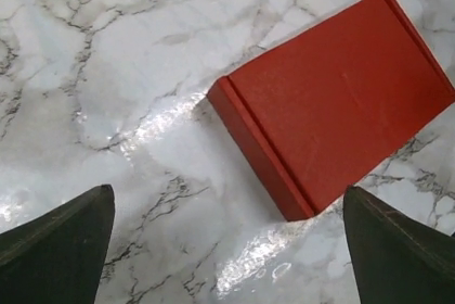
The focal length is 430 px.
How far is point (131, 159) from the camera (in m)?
0.204
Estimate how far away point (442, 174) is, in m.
0.271
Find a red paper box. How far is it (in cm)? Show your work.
Pixel: (323, 106)
Endpoints: (295, 38), (376, 165)
Size in pixels = √((376 − 295)² + (165 − 38)²) = 151 px
Actual size ≈ 7.8 cm
Depth = focal length × actual size / size in pixels = 430 × 7.8 / 151 = 22.2 cm
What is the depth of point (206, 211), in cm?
21.2
